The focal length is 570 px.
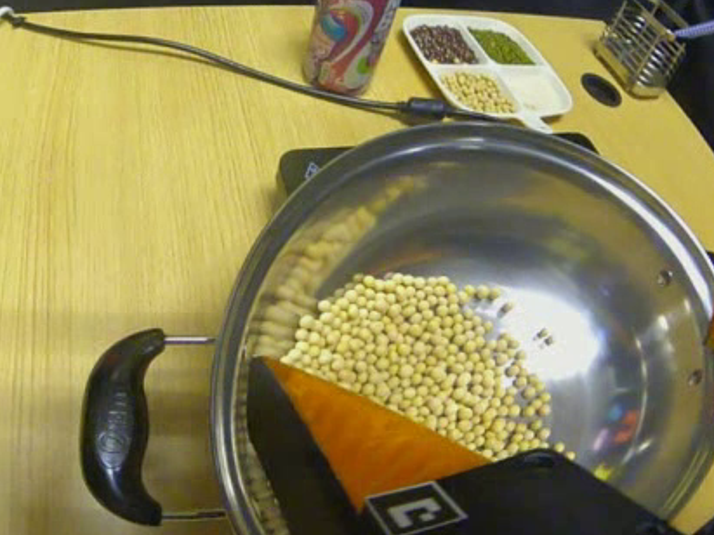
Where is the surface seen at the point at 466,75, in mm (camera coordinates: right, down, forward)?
(116, -196, 504)

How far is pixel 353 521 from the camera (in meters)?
0.089

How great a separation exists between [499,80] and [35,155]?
1.412 feet

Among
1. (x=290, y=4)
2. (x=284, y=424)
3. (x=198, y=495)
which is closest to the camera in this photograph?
(x=284, y=424)

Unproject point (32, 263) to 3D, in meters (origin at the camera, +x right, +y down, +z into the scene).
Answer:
(-0.188, 0.004, 0.287)

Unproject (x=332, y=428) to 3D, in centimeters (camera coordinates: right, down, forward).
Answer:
(-0.3, 4.1, 12.4)

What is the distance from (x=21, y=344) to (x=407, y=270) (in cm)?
21.1

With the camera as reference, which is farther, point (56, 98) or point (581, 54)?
point (581, 54)

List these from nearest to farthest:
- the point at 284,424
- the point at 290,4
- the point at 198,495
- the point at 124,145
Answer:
the point at 284,424 → the point at 198,495 → the point at 124,145 → the point at 290,4

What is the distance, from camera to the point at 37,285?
0.282 m

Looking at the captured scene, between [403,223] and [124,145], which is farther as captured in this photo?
[124,145]

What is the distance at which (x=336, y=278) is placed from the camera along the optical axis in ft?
0.866

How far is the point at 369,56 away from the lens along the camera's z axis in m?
0.420

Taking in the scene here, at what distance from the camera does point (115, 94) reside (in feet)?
1.229

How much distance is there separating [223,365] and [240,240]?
0.642 feet

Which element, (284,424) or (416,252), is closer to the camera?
(284,424)

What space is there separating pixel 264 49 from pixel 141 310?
297mm

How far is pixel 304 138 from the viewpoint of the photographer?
1.348 feet

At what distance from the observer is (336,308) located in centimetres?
26.6

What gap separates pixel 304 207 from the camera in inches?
7.99

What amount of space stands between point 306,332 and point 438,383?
0.241ft

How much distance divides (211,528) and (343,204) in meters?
0.195

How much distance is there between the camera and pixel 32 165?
31.9 cm
